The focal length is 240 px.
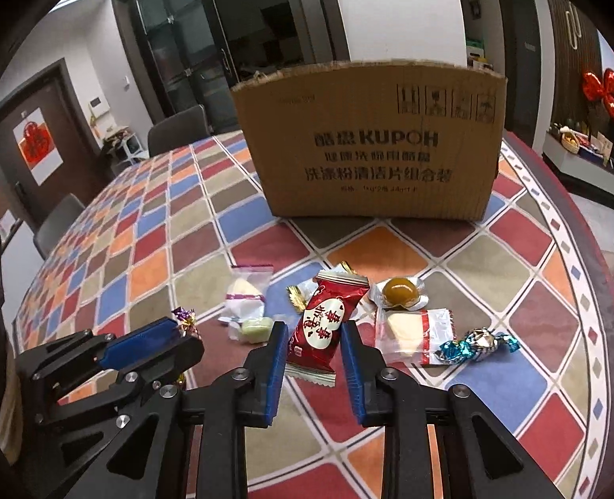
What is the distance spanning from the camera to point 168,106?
144.7 cm

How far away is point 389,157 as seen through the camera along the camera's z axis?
0.185m

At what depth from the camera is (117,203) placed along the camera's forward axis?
52.9 centimetres

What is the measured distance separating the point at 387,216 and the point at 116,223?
1.812 ft

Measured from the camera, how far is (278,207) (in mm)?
257

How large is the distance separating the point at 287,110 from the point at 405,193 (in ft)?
0.415

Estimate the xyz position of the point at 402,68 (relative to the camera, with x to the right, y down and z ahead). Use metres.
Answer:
(0.066, -0.130, 0.128)

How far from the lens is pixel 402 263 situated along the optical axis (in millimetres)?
197

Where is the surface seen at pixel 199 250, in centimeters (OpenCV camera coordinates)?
(-12.8, 0.0, 27.1)

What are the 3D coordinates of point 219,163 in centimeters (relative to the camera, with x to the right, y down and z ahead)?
(-18.0, -17.8, 45.9)

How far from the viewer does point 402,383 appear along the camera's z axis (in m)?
0.068

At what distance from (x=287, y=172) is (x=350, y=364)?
18.4 centimetres

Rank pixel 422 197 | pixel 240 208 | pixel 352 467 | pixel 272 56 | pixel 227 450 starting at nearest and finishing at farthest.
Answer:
pixel 227 450, pixel 352 467, pixel 422 197, pixel 240 208, pixel 272 56

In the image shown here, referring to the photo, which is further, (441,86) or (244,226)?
(244,226)

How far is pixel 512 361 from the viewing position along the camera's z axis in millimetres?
113

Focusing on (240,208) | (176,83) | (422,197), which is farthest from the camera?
(176,83)

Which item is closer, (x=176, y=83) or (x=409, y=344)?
(x=409, y=344)

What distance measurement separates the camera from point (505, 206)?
21.4 cm

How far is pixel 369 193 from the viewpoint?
217 millimetres

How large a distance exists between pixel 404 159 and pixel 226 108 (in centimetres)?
167.3

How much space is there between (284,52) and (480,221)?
367.9 centimetres

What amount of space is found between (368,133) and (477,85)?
0.100 meters

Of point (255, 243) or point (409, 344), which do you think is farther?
point (255, 243)
